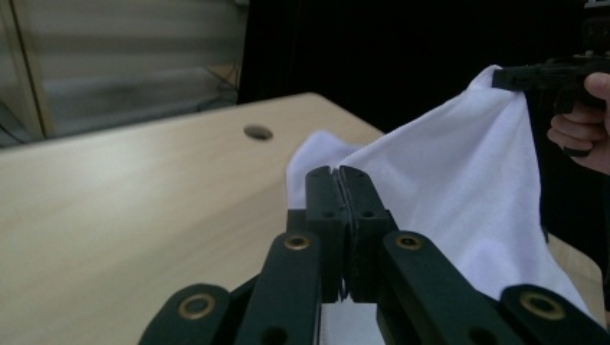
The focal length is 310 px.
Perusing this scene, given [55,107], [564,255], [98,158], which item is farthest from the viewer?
[55,107]

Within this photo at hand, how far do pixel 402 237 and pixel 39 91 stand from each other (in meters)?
1.579

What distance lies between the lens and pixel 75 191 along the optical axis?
323mm

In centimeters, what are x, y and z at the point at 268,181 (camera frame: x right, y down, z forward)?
(-5.0, 1.2, 42.3)

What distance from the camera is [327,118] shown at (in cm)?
63.8

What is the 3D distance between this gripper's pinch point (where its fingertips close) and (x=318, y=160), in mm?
368

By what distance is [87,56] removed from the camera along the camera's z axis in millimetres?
1266

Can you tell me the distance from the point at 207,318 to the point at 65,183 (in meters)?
0.363

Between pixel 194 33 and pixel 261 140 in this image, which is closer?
pixel 261 140

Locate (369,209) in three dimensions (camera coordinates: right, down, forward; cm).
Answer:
(1.7, 1.0, 8.6)

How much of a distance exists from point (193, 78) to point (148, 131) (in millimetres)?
1902

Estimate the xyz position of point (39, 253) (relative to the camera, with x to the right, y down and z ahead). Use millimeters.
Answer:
(-226, 69, 263)

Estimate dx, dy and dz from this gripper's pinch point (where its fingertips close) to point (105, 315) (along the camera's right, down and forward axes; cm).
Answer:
(-16.4, 10.3, 12.7)

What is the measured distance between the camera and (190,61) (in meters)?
1.669

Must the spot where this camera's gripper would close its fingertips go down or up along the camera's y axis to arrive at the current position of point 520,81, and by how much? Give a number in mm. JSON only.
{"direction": "up", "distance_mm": 102}

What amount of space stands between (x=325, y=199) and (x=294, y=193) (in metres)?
0.325

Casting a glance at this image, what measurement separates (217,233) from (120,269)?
0.309 feet

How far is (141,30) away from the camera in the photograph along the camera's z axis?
4.547ft

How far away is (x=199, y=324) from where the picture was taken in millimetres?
52

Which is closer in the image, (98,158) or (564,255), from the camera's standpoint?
(98,158)

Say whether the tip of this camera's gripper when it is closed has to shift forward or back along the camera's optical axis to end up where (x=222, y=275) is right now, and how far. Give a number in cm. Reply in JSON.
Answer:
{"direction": "forward", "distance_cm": 18.2}

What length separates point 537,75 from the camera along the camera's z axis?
0.316 m

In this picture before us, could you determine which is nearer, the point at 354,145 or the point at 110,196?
the point at 110,196

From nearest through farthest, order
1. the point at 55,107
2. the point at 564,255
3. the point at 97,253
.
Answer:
the point at 97,253, the point at 564,255, the point at 55,107

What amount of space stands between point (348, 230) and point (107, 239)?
0.288 meters

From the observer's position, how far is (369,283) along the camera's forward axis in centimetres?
8.4

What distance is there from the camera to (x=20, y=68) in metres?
1.120
